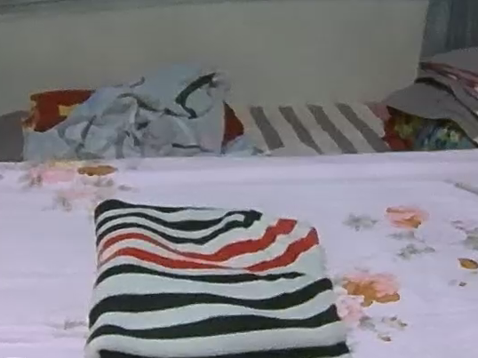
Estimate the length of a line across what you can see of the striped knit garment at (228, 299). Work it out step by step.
Real span ≈ 20.9 cm
Edges: (95, 290), (335, 307)
Apparent span = √((335 - 95)² + (307 - 290)²) = 241 px
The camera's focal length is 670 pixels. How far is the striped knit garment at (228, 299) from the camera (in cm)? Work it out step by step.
Depth = focal length · real span / apparent span = 670 · 20.9 / 241 = 58.1 cm
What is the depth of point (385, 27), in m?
2.33
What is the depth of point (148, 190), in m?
0.89
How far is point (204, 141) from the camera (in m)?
1.82
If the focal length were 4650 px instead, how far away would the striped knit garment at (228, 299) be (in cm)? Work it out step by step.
Depth = focal length · real span / apparent span = 4650 · 20.9 / 241 = 403.3 cm
